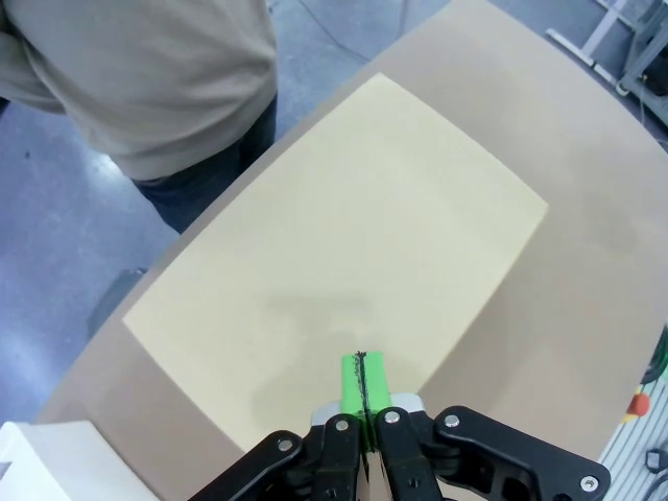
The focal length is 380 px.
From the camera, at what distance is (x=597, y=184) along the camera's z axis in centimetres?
45.8

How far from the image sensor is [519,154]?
1.505ft

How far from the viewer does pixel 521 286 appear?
0.422 m

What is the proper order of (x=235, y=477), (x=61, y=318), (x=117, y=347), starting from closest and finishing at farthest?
(x=235, y=477)
(x=117, y=347)
(x=61, y=318)

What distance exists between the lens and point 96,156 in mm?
1377

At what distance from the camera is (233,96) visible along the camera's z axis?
450 mm

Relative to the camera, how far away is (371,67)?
0.479 meters

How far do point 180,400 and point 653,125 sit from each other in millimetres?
2664

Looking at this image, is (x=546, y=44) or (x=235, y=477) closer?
(x=235, y=477)

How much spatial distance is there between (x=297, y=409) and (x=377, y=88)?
0.300m

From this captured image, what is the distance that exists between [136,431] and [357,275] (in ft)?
1.046

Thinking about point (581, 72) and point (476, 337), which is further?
point (581, 72)

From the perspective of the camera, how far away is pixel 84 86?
0.297 m

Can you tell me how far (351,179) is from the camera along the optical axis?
0.316 metres

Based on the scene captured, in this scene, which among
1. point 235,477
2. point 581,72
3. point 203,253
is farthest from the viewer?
point 581,72

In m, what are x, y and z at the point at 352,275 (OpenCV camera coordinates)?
(0.008, 0.004, 0.298)

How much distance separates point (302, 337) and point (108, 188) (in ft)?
4.867

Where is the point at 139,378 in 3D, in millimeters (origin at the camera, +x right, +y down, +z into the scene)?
(-233, 125, 380)

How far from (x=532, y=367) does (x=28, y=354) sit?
5.855 ft

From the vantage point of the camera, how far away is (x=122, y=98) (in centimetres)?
33.9

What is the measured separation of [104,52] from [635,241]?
2.331ft

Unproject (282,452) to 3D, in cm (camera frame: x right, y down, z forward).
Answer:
(-1.6, 4.8, 9.0)
